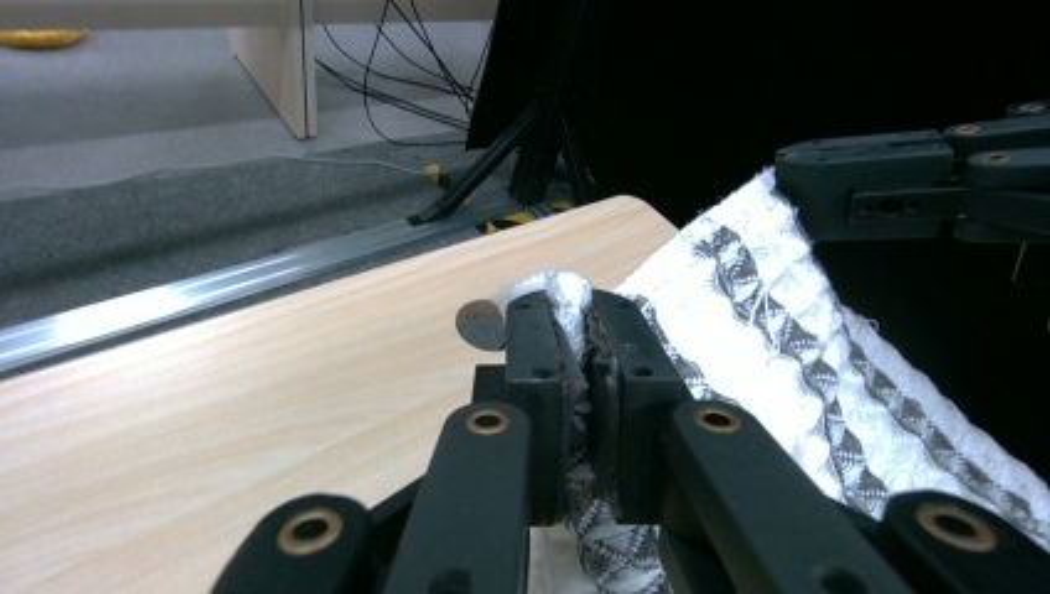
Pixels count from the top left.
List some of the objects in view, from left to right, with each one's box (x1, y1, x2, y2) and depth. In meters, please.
- yellow object: [0, 30, 87, 50]; 1.516 m
- black tripod stand: [409, 0, 599, 225]; 1.368 m

